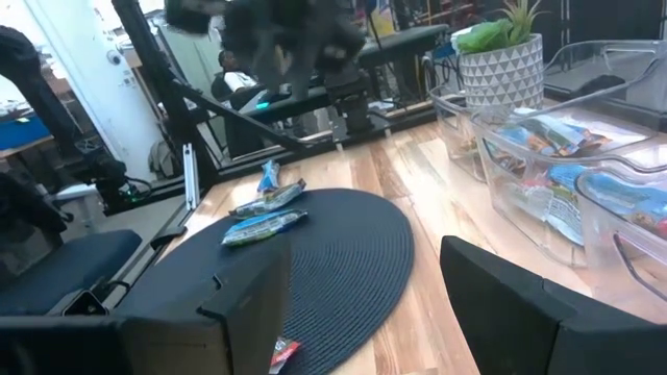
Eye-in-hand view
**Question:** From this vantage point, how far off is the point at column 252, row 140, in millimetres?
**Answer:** 823

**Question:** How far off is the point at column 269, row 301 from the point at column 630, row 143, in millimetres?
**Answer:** 541

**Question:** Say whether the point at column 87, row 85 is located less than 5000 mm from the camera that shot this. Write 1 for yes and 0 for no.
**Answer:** 1

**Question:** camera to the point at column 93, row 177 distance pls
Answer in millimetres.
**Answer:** 754

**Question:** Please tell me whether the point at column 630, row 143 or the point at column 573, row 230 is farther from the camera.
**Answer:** point at column 630, row 143

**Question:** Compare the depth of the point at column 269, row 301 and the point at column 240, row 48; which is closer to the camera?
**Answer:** point at column 269, row 301

